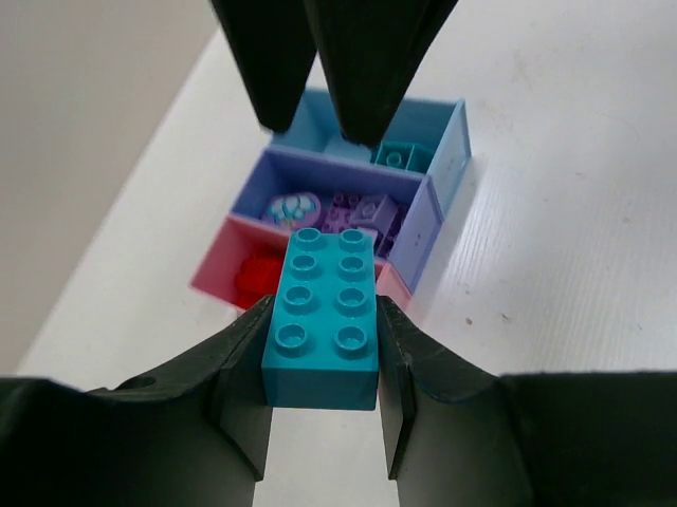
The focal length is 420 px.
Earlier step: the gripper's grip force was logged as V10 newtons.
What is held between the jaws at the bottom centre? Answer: It is a teal toy building brick with round studs on top.
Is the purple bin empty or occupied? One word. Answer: Occupied
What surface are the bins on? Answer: They are on a white, slightly marked flat surface.
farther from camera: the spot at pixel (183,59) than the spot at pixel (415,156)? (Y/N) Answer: Y
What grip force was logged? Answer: The logged grip force was V10 newtons.
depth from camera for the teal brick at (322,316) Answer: 12.5 cm
